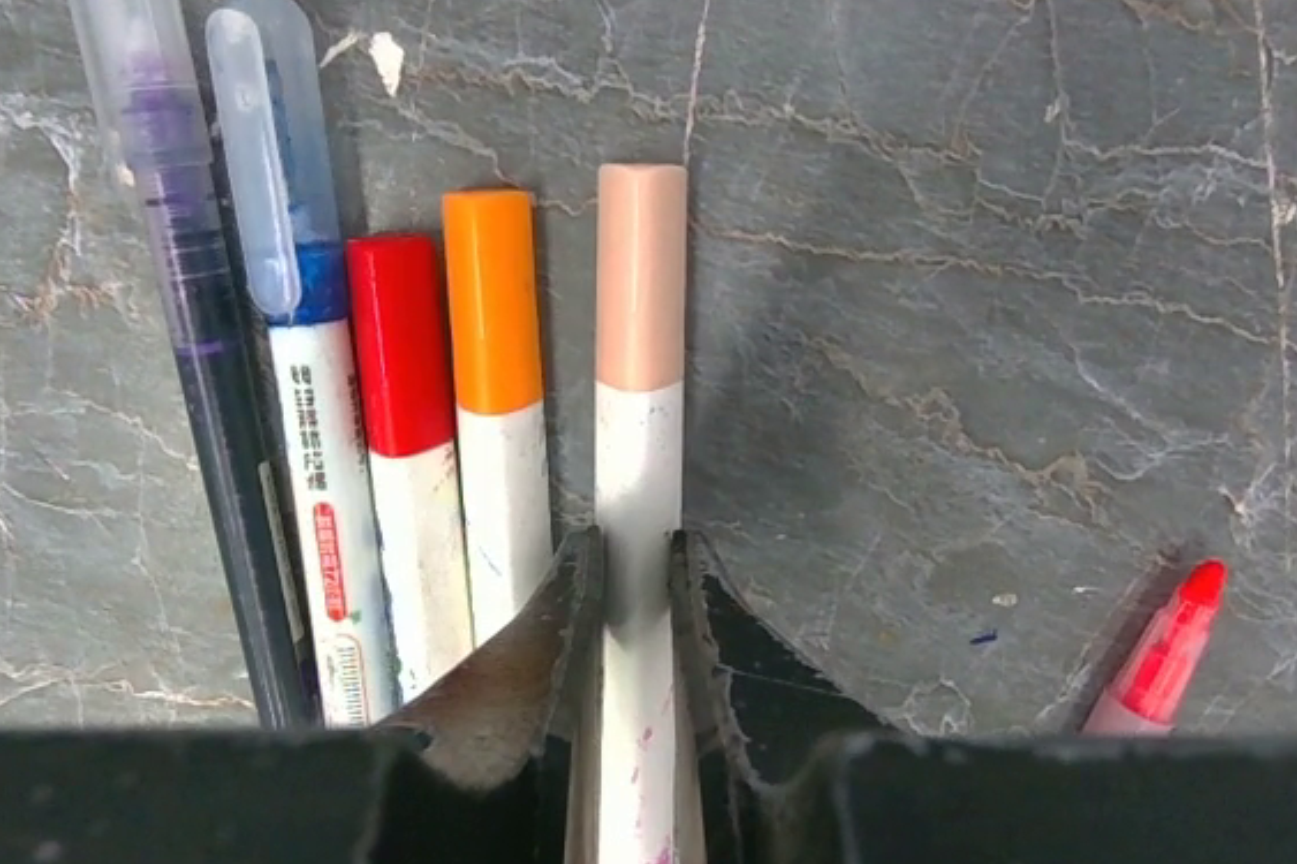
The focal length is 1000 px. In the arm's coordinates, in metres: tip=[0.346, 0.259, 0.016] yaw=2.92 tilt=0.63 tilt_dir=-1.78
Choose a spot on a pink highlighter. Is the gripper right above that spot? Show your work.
Pink highlighter: pixel (1141, 699)
Going straight down, the gripper lands at: (640, 550)
Offset right in the picture ≈ 0.080 m
Offset up in the picture ≈ -0.026 m
Picture right, in the arm's axes = (cos(yaw), sin(yaw)) = (cos(2.92), sin(2.92)) = (-0.976, 0.220)
Picture up, in the arm's axes = (-sin(yaw), cos(yaw)) = (-0.220, -0.976)
Move = offset right × picture right + offset up × picture up = 0.080 × (-0.976, 0.220) + (-0.026) × (-0.220, -0.976) = (-0.072, 0.043) m
New position = tip + move = (0.346, 0.259) + (-0.072, 0.043) = (0.274, 0.302) m
Distance to move = √((-0.072)² + 0.043²) = 0.084 m
Lined up (within 0.02 m)? 0.084 ≥ 0.02, so no
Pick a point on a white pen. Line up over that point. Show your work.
White pen: pixel (259, 49)
Going straight down, the gripper lands at: (640, 550)
Offset right in the picture ≈ -0.048 m
Offset up in the picture ≈ 0.070 m
Picture right, in the arm's axes = (cos(yaw), sin(yaw)) = (cos(2.92), sin(2.92)) = (-0.976, 0.220)
Picture up, in the arm's axes = (-sin(yaw), cos(yaw)) = (-0.220, -0.976)
Move = offset right × picture right + offset up × picture up = -0.048 × (-0.976, 0.220) + 0.070 × (-0.220, -0.976) = (0.031, -0.079) m
New position = tip + move = (0.346, 0.259) + (0.031, -0.079) = (0.377, 0.180) m
Distance to move = √(0.031² + (-0.079)²) = 0.085 m
Lined up before moving (within 0.02 m)? 0.085 ≥ 0.02, so no
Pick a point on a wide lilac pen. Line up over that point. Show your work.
Wide lilac pen: pixel (164, 153)
Going straight down, the gripper lands at: (640, 550)
Offset right in the picture ≈ -0.063 m
Offset up in the picture ≈ 0.058 m
Picture right, in the arm's axes = (cos(yaw), sin(yaw)) = (cos(2.92), sin(2.92)) = (-0.976, 0.220)
Picture up, in the arm's axes = (-sin(yaw), cos(yaw)) = (-0.220, -0.976)
Move = offset right × picture right + offset up × picture up = -0.063 × (-0.976, 0.220) + 0.058 × (-0.220, -0.976) = (0.049, -0.070) m
New position = tip + move = (0.346, 0.259) + (0.049, -0.070) = (0.395, 0.189) m
Distance to move = √(0.049² + (-0.070)²) = 0.085 m
Lined up before moving (within 0.02 m)? 0.085 ≥ 0.02, so no
